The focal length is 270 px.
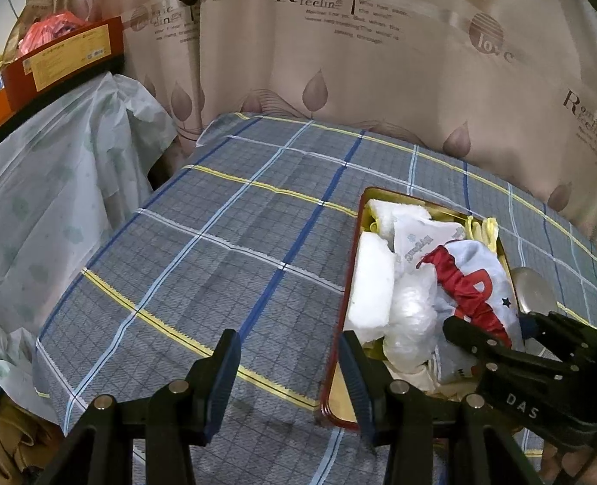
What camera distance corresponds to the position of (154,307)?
217 millimetres

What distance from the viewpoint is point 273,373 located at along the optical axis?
187mm

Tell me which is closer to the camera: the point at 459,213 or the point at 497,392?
the point at 497,392

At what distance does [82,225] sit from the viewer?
20.00 inches

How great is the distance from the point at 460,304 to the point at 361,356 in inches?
5.06

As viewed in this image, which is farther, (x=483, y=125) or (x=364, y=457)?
(x=483, y=125)

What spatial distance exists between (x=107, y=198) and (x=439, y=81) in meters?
0.81

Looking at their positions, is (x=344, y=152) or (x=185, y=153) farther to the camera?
(x=185, y=153)

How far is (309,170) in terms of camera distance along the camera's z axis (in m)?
0.37

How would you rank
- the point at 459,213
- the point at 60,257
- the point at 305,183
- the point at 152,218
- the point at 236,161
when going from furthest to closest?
the point at 60,257 → the point at 236,161 → the point at 305,183 → the point at 152,218 → the point at 459,213

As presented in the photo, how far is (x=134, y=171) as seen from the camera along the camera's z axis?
25.34 inches

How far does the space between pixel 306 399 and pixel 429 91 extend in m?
0.48

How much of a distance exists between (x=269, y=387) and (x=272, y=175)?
10.83 inches

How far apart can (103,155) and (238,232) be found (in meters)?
0.55

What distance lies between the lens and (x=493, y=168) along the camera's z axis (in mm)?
399

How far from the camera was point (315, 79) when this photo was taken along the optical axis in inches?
17.48

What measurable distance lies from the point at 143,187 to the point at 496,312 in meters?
0.86

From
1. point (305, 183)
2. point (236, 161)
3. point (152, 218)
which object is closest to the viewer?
point (152, 218)

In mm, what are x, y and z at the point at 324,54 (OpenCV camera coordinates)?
(50, -350, 398)

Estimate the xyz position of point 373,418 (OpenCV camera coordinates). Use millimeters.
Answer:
(23, 52, 64)

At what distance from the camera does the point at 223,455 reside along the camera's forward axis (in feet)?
0.45

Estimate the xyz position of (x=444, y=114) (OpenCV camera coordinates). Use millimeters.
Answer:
(262, -235, 382)

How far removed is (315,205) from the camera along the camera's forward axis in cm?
32.4
